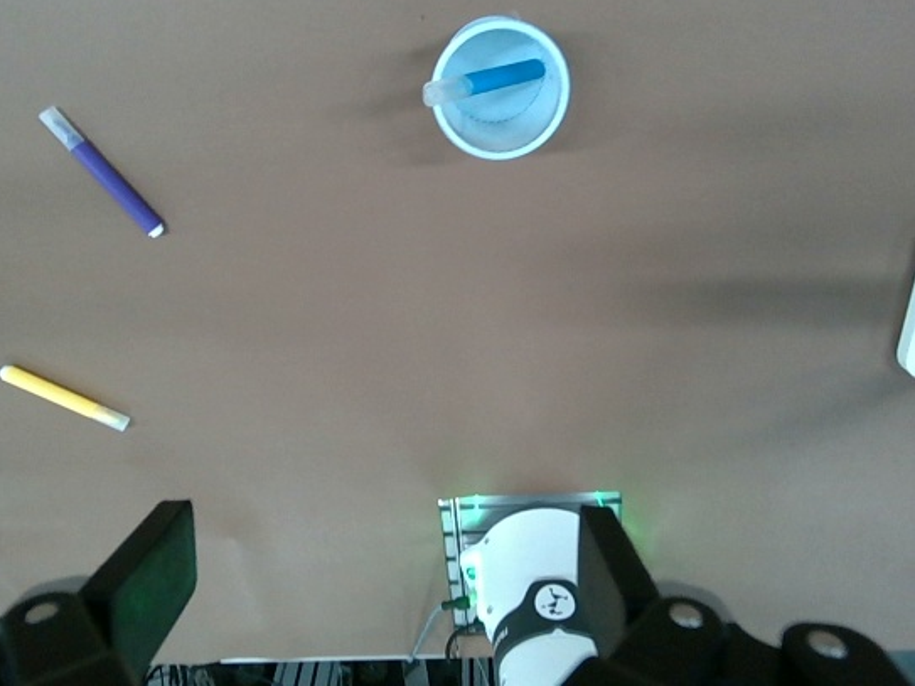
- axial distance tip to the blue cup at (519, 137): 32.7 centimetres
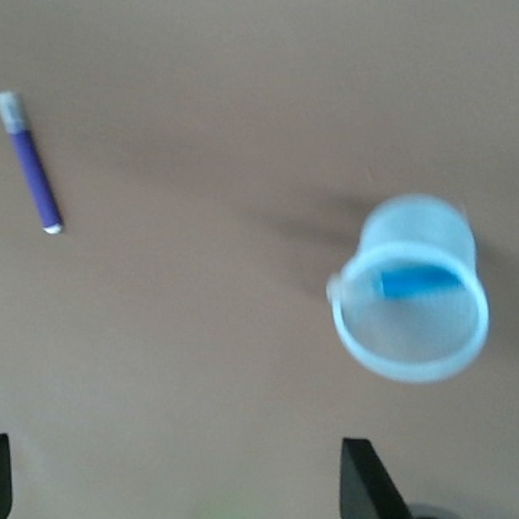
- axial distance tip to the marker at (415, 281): 23.3 centimetres
